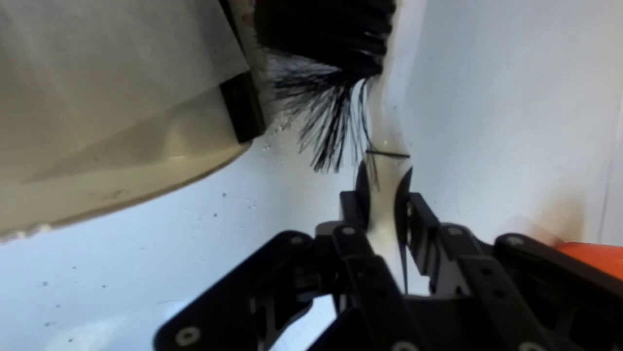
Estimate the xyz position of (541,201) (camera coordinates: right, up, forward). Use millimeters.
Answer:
(194, -21, 306)

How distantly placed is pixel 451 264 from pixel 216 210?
0.347ft

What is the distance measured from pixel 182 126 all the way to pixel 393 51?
3.69 inches

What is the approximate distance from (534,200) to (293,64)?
0.248m

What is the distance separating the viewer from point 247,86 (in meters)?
0.158

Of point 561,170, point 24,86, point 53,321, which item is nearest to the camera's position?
point 24,86

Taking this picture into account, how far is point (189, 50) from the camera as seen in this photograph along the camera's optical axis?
147 mm

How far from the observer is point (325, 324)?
0.703ft

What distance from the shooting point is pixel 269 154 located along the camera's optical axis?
0.175 metres

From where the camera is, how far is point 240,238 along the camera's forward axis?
0.580 ft

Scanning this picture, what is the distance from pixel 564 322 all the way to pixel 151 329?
16.3 cm

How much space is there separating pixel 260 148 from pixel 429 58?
0.118m

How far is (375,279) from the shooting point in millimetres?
94

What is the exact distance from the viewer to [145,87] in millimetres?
142

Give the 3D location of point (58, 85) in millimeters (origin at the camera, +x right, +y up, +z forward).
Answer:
(-93, 33, 129)

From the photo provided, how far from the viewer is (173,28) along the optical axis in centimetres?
14.2

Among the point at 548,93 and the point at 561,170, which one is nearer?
the point at 548,93

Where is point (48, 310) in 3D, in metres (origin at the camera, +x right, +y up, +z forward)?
(-0.108, -0.054, 0.145)

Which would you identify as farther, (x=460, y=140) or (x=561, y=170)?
(x=561, y=170)

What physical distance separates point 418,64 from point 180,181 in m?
0.149

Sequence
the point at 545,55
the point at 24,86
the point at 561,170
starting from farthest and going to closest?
1. the point at 561,170
2. the point at 545,55
3. the point at 24,86

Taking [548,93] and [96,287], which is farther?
[548,93]

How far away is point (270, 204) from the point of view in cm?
18.1
